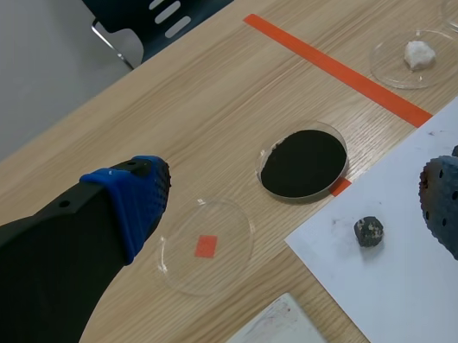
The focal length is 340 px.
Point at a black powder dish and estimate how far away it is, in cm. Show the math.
Position in the image: (307, 161)
Endpoints: (262, 182), (345, 144)
Size in pixels = sqrt((345 - 262)**2 + (182 - 144)**2) = 91 px
Physical size ~ 8.6 cm
Depth = focal length * physical size / size in pixels = 340 * 8.6 / 91 = 32.1 cm
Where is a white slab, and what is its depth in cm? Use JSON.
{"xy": [280, 342], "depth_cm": 23.1}
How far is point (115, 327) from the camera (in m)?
0.29
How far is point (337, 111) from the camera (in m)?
0.35
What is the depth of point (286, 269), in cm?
27.3
